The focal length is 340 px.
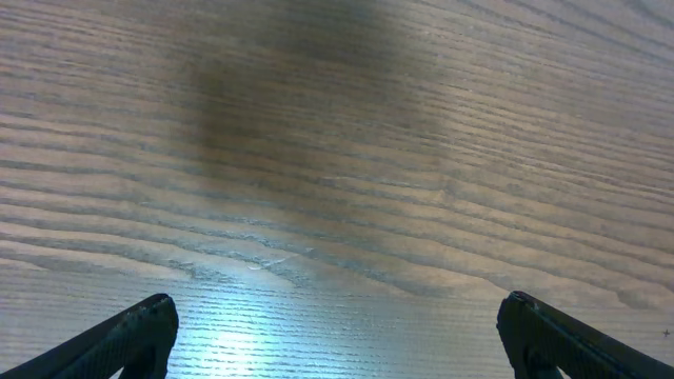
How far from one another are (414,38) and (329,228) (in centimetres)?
13.7

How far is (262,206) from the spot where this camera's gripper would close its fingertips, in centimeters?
12.2

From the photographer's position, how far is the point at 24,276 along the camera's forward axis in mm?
182

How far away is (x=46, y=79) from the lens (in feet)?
0.60

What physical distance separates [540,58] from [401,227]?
0.16 m

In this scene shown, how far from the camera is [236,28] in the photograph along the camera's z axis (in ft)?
0.67

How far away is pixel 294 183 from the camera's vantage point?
8.24 inches

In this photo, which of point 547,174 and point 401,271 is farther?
point 547,174

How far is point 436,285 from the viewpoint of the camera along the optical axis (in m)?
0.23

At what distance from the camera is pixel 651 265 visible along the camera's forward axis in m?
0.26

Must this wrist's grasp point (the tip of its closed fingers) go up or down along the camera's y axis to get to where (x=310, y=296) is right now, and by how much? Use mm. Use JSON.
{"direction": "down", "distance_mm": 32}

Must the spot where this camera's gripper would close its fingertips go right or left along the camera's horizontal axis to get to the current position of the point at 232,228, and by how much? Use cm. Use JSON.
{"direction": "left", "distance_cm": 6.3}

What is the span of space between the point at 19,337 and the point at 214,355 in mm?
101

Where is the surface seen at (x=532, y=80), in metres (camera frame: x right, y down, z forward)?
(0.137, -0.078, 0.242)

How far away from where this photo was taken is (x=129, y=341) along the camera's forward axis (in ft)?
0.24

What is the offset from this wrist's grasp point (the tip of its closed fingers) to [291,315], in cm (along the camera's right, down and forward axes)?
(-2.9, 4.3, 11.4)

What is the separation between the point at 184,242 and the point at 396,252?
129 mm

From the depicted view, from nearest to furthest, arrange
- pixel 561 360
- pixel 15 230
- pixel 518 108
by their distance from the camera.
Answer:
pixel 561 360, pixel 15 230, pixel 518 108

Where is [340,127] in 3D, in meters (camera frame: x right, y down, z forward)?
(0.000, -0.039, 0.215)

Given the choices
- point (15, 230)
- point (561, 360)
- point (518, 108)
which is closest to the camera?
point (561, 360)

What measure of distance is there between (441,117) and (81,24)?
21.9 centimetres

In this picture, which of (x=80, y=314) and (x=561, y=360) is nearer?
(x=561, y=360)

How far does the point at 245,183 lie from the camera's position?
0.20 m

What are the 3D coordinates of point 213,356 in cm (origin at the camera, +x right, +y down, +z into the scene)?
(-7.5, 9.8, 20.0)

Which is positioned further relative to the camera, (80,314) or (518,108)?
(518,108)

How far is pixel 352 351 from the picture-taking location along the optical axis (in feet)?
0.71

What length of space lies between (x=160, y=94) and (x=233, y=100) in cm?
4.0
